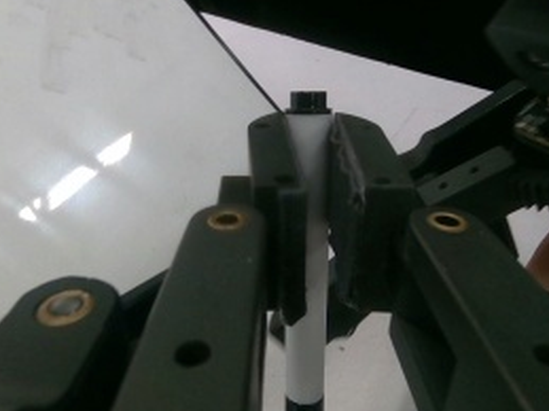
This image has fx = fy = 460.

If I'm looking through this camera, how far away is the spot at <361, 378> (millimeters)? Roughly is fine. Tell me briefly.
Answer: Maybe 232 millimetres.
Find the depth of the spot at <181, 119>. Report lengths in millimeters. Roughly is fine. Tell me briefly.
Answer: The camera is 255 millimetres from the spot at <181, 119>.
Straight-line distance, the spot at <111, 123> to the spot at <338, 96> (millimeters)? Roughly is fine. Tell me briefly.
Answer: They're about 242 millimetres apart.
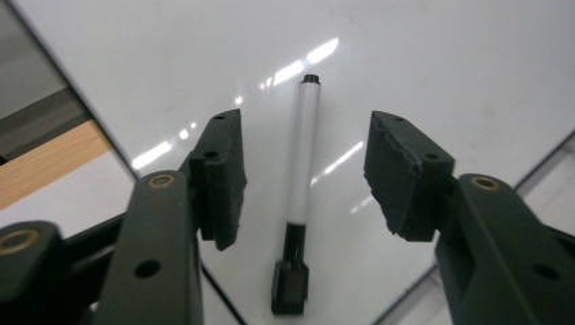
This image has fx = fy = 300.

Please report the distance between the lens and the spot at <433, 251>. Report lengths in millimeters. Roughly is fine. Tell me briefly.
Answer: 178 millimetres.
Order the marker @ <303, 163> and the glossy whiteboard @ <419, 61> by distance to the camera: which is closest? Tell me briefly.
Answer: That's the marker.
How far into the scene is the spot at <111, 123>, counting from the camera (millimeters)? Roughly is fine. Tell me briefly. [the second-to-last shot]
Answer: About 232 millimetres.
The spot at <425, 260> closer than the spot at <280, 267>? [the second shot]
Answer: No.
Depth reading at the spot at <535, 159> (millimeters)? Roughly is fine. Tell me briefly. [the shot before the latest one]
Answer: That's 129 millimetres.
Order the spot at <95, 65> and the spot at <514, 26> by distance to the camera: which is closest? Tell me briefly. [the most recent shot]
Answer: Pretty sure it's the spot at <95, 65>.
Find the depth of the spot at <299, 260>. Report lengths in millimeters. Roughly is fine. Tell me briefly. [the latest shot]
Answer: 149 millimetres or so.
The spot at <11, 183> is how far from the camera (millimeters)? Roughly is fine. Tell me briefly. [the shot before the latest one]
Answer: Looks like 199 millimetres.
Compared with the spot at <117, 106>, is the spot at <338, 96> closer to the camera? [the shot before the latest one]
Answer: No.
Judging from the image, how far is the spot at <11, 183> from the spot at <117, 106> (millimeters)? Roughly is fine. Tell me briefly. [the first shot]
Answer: That's roughly 65 millimetres.
